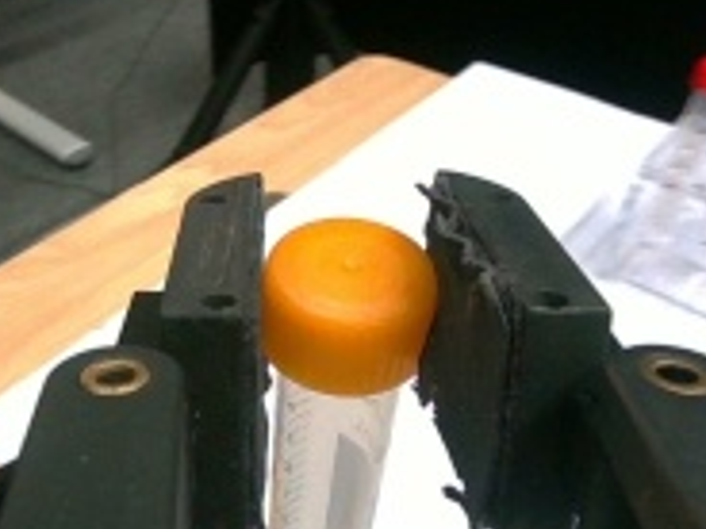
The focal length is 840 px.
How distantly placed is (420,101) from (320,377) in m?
0.585

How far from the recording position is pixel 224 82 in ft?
5.162

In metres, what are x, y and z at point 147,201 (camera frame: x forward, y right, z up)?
(0.522, -0.132, 0.041)

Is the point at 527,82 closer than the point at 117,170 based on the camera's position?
Yes

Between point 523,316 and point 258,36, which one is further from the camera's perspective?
point 258,36

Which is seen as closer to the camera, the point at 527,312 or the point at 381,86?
the point at 527,312

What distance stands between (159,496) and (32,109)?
1.886 metres

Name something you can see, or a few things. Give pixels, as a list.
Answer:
- clear tube (324, 523)

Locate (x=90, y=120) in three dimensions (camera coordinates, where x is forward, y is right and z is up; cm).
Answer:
(175.4, -57.3, 31.3)

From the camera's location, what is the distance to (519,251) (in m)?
0.085

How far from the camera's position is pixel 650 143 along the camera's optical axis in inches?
23.33

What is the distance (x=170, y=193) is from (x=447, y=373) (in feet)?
1.519

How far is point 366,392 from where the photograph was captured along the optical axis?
9.3 cm

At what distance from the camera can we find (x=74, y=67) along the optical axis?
1.936 meters

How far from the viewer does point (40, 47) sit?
2005 mm

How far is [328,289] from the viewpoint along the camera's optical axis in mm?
87

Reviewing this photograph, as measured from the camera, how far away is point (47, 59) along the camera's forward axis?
196.0 centimetres

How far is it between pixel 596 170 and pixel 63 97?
5.044 feet
